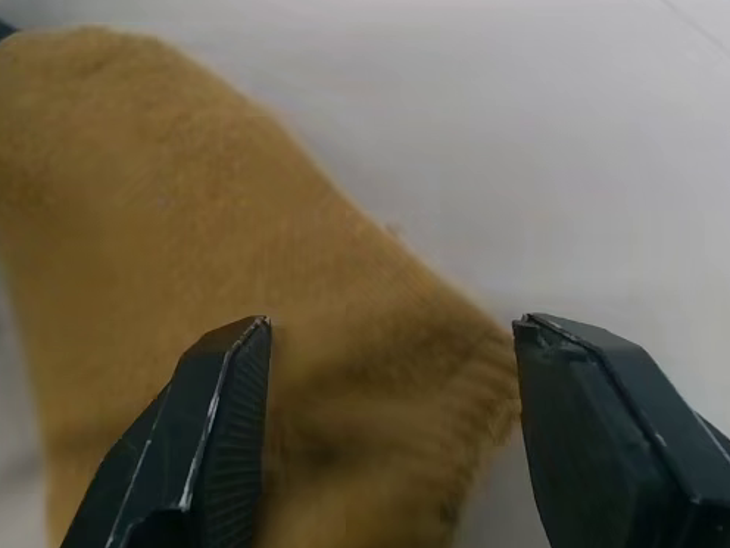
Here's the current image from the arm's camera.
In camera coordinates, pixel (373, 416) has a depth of 0.097 m.
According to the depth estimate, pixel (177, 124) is 0.127 m from the camera.
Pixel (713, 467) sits 0.062 m from the camera.
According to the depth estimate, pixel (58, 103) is 0.133 m from the camera.
